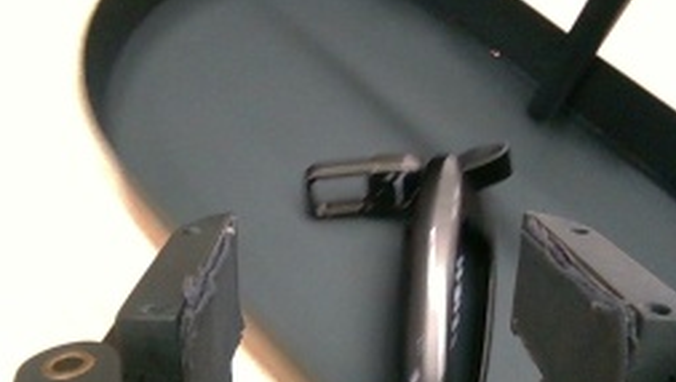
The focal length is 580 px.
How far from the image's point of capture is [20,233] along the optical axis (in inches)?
7.89

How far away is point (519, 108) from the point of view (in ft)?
0.774

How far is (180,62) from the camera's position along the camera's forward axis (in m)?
0.238

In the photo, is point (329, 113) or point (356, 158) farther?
point (329, 113)

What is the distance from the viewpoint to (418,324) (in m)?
0.161

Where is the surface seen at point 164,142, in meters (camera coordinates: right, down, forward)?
(-0.066, -0.018, 0.220)

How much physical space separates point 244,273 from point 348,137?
0.067 m

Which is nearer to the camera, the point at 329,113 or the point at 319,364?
the point at 319,364

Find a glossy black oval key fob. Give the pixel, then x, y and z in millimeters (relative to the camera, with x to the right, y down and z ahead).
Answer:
(450, 297), at (32, 31, 166)

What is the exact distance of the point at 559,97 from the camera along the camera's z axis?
0.217 meters

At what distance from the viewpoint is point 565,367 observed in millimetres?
82

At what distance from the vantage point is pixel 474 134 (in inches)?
9.02

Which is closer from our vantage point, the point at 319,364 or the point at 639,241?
the point at 319,364

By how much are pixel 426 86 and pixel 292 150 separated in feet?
0.203

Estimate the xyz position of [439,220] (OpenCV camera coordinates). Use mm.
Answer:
(30, 9, 174)

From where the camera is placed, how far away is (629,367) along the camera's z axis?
6.9 centimetres

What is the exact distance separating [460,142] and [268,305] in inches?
3.82

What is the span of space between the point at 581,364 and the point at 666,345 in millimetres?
13
